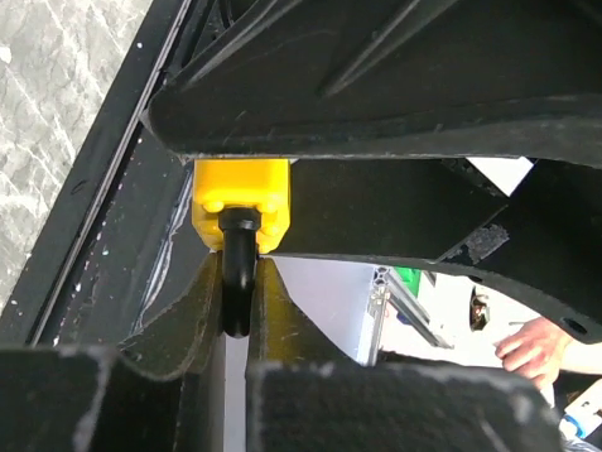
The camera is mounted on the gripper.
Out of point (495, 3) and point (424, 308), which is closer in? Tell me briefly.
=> It looks like point (495, 3) is nearer.
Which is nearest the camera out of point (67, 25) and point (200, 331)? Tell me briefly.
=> point (200, 331)
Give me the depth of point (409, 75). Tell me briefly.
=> 3.5 inches or so.
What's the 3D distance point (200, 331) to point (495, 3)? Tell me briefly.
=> ~3.1 inches
